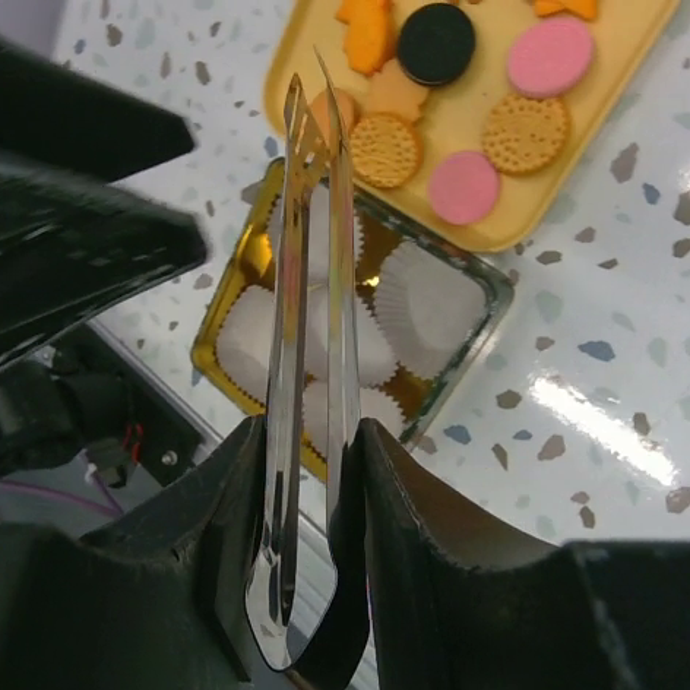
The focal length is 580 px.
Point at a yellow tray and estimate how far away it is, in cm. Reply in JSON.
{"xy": [626, 28], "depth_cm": 29.8}
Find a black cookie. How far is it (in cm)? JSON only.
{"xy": [439, 35], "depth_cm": 33.3}
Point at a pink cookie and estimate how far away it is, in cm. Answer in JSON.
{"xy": [548, 59], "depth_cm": 30.8}
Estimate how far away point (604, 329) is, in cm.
32.9
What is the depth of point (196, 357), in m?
0.43
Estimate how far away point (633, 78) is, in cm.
30.2
